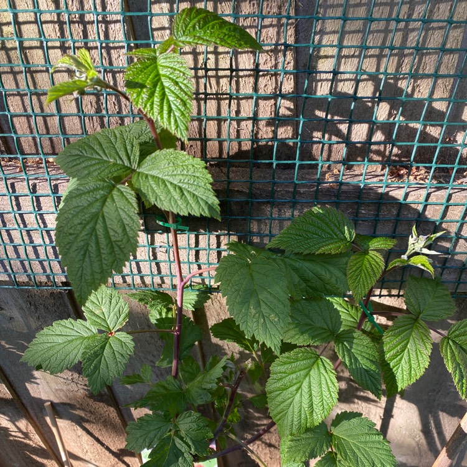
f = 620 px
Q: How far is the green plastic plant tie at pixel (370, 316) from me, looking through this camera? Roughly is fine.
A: roughly 64 cm
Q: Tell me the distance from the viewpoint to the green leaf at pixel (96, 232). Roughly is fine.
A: roughly 50 cm
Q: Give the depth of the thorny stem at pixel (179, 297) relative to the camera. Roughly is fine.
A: roughly 62 cm
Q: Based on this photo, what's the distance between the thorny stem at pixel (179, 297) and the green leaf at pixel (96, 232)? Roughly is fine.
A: roughly 14 cm
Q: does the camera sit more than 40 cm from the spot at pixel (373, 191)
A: yes
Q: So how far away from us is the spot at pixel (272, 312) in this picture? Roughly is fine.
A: roughly 55 cm
